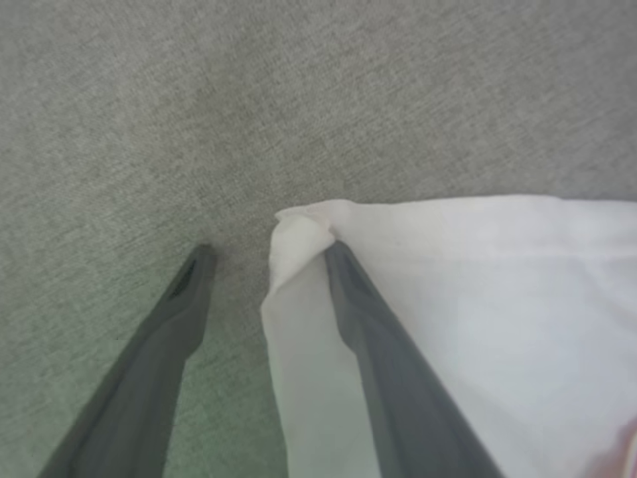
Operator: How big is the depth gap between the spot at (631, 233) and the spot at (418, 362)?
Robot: Seen from the camera, the spot at (631, 233) lies further off than the spot at (418, 362) by about 3.5 centimeters.
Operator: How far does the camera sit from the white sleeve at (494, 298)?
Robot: The distance between the camera and the white sleeve at (494, 298) comes out to 10.0 centimeters.
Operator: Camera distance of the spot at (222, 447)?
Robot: The spot at (222, 447) lies at roughly 10.0 centimeters from the camera.
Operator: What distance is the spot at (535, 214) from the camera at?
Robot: The distance between the camera and the spot at (535, 214) comes out to 9.9 centimeters.
